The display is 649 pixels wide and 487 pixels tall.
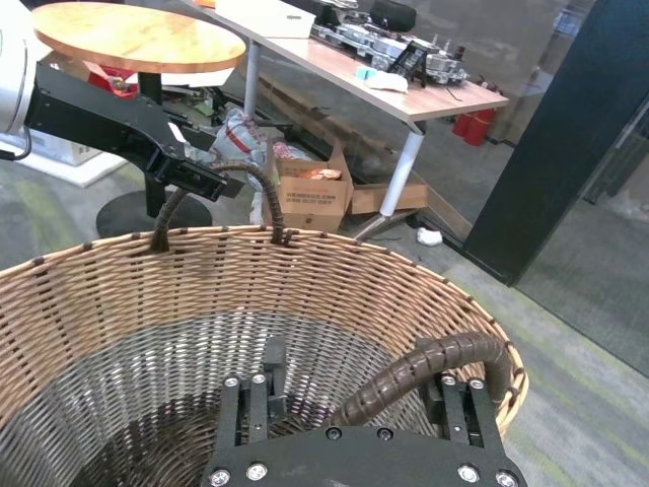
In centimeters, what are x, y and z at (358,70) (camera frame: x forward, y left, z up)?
(129.5, -11.0, 56.9)

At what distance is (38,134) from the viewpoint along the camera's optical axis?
1710mm

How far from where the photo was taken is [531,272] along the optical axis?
1.881 meters

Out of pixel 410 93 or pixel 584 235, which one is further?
pixel 584 235

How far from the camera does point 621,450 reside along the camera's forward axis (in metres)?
1.271

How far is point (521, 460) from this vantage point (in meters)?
1.173

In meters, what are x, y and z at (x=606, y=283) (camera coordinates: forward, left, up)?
(1.796, -1.280, -0.171)

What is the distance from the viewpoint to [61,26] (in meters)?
1.049

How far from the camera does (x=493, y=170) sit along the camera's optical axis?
1.759 metres

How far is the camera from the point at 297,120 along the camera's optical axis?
254.9 cm

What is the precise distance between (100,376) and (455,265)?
169.6 cm

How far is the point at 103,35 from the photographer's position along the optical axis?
3.530 ft

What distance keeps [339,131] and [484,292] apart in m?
1.243

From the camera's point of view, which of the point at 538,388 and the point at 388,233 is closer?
the point at 538,388

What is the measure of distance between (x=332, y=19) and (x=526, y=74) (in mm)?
805

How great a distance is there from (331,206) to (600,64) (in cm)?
103.1

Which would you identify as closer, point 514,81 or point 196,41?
point 196,41

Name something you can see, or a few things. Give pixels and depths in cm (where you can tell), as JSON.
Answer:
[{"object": "dark handle", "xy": [425, 368]}, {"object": "round wooden table", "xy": [137, 35], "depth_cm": 112.7}]
